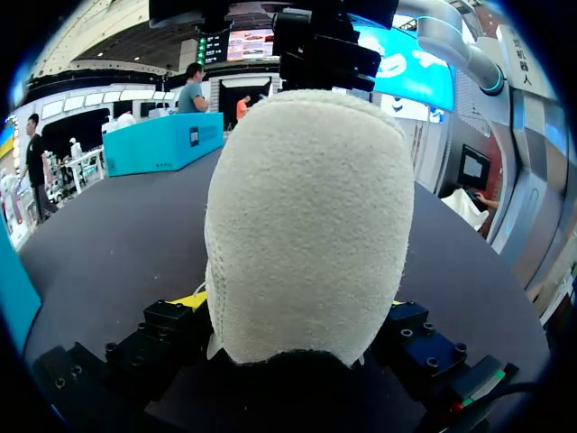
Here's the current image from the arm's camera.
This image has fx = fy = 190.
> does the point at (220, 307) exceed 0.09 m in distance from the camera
No
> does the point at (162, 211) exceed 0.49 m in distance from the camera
No
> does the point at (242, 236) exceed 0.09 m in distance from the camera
No
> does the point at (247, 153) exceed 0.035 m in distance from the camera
Yes
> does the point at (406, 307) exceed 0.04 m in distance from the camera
Yes
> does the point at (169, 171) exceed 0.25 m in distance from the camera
Yes
